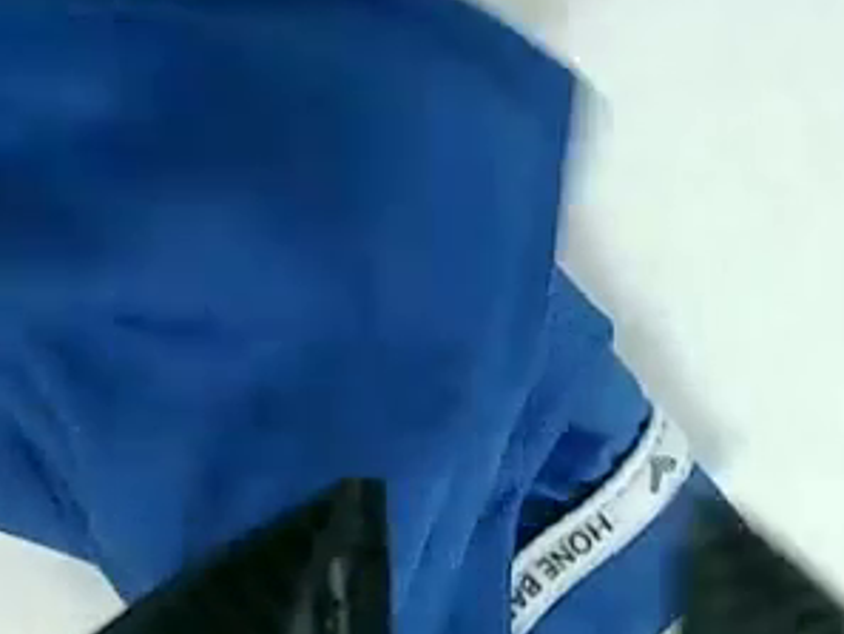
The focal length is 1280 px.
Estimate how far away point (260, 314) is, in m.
0.172
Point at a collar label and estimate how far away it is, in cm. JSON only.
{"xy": [603, 513], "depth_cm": 19.0}
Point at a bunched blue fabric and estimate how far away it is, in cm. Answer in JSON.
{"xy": [95, 200], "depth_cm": 16.7}
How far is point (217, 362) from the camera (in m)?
0.175
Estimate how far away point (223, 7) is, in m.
0.167
